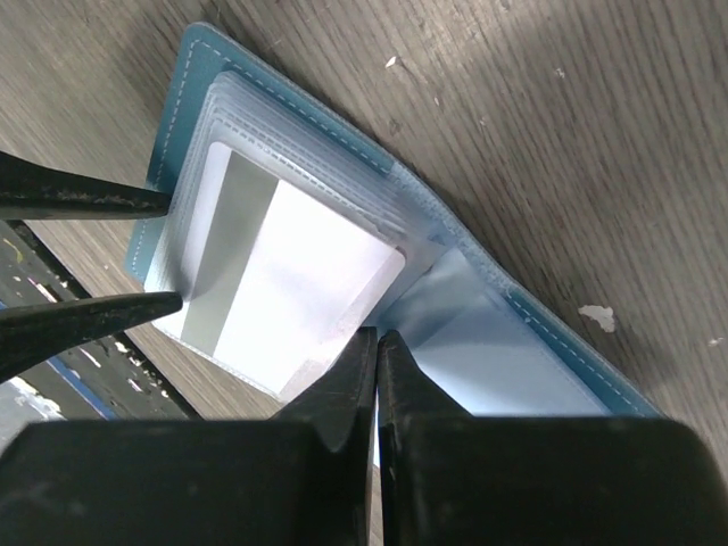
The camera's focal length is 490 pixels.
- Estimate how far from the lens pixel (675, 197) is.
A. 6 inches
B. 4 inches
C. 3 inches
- B.
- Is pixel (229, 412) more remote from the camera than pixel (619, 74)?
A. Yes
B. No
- A.
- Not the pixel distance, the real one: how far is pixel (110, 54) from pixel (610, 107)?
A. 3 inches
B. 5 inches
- B.
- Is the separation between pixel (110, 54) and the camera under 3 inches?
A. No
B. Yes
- A.
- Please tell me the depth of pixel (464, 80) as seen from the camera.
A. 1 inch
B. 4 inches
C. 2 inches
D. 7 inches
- B.
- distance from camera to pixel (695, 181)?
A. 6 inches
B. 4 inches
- B.
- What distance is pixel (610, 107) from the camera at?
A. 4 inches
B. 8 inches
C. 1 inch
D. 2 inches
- A.
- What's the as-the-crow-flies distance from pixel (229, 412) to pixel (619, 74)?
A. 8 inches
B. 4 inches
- A.
